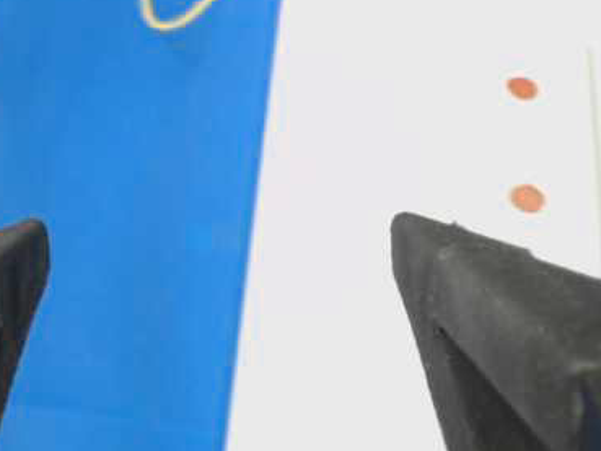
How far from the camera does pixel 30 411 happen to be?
38.6cm

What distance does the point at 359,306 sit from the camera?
417 mm

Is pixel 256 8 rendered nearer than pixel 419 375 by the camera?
No

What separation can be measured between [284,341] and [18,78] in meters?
0.174

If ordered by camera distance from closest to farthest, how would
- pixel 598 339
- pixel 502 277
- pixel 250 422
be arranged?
1. pixel 598 339
2. pixel 502 277
3. pixel 250 422

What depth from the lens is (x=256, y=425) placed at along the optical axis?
0.386 meters

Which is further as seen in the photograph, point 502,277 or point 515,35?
point 515,35

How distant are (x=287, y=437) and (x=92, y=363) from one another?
0.079 m

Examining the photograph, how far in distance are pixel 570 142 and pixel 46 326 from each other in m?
0.240

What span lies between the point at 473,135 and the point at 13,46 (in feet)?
0.695

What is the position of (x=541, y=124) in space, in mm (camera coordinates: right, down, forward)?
(107, -45, 477)

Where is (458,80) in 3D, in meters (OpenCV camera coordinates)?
(0.072, -0.066, 0.487)

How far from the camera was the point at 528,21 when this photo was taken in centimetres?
51.2

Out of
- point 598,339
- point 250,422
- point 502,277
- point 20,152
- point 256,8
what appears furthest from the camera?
point 256,8

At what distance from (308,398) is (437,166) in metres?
0.124

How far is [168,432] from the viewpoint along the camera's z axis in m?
0.388

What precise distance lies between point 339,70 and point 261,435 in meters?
0.181

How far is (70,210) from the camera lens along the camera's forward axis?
434mm

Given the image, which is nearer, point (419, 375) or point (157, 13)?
point (419, 375)

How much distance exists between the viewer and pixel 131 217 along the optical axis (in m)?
0.436

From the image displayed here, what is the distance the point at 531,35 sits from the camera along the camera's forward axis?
19.98 inches

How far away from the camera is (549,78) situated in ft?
1.617

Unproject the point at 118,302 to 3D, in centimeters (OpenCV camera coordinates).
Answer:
(-7.2, 3.0, 41.5)
